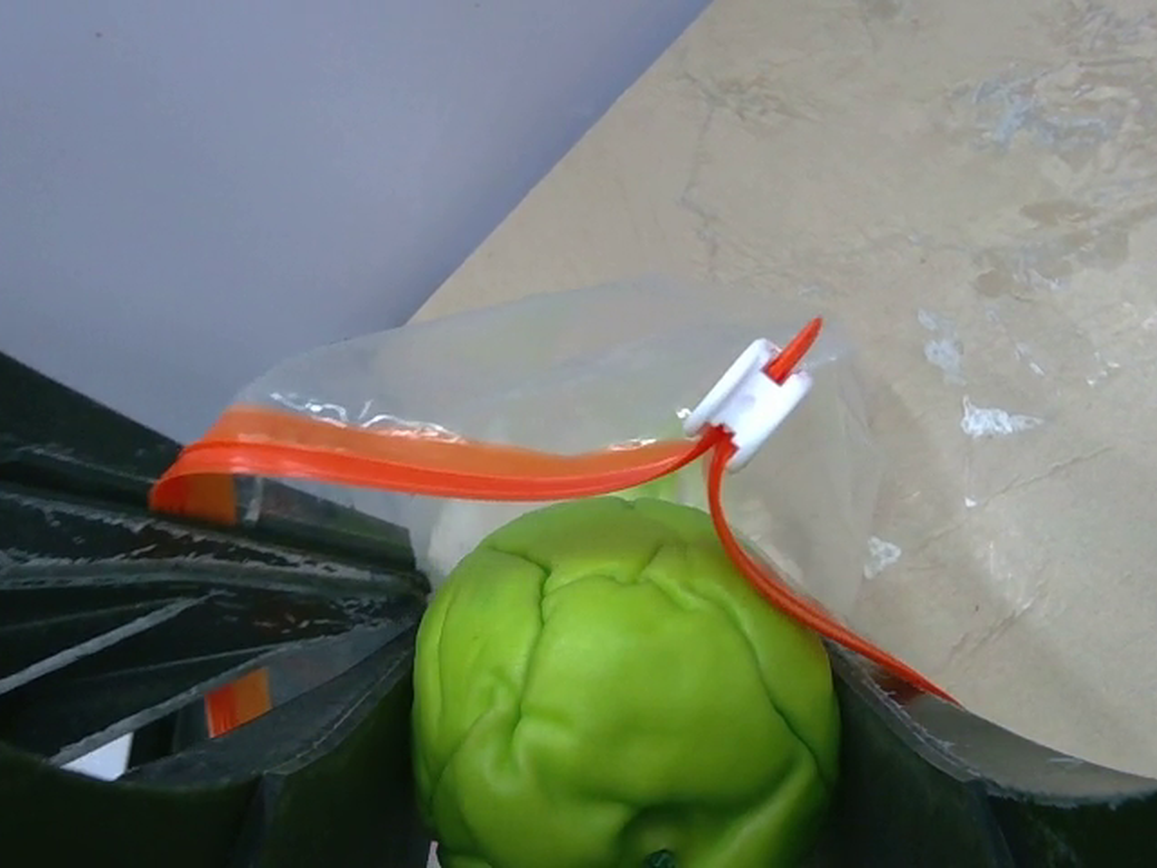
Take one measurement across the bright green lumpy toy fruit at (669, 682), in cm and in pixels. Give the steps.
Actual size ≈ 5.4 cm
Edge pixels: (414, 682), (830, 682)
Size in pixels = 830 - 414 = 416 px
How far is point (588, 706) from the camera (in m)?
0.089
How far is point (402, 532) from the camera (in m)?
0.140
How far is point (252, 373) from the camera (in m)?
0.556
